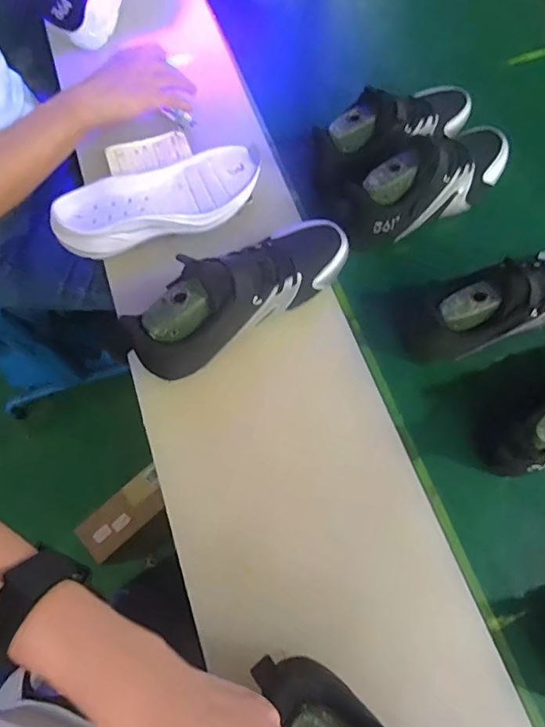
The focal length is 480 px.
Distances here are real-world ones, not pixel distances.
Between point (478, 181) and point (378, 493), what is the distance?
41.1cm

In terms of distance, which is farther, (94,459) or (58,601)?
(94,459)

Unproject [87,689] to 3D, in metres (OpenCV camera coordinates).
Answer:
(-0.104, 0.183, 0.269)

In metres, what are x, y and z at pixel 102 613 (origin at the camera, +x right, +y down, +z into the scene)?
(-0.104, 0.154, 0.293)

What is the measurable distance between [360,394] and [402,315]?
0.14 m

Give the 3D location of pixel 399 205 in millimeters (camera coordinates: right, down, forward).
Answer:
(149, -185, 558)

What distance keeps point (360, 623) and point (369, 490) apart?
4.48 inches

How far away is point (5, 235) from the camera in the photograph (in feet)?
2.38

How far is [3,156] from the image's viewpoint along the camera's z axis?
481mm

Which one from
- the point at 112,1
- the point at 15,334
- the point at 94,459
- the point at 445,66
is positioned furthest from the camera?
the point at 94,459

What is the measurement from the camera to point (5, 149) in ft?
1.57

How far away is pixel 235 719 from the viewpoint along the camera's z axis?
281 mm

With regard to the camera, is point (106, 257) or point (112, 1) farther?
point (112, 1)

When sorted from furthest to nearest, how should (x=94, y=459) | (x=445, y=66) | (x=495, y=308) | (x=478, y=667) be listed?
(x=94, y=459) > (x=445, y=66) > (x=495, y=308) > (x=478, y=667)

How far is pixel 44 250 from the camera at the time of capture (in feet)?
2.42

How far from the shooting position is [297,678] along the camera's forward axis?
0.35 meters

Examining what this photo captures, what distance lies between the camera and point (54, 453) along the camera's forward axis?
121.1cm

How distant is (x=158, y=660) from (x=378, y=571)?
0.22 m

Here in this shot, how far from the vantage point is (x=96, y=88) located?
51.4cm

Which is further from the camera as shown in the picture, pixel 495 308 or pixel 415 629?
pixel 495 308

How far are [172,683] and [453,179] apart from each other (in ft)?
1.88

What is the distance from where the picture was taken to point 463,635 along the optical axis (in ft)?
1.33

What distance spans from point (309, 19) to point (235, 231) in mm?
467
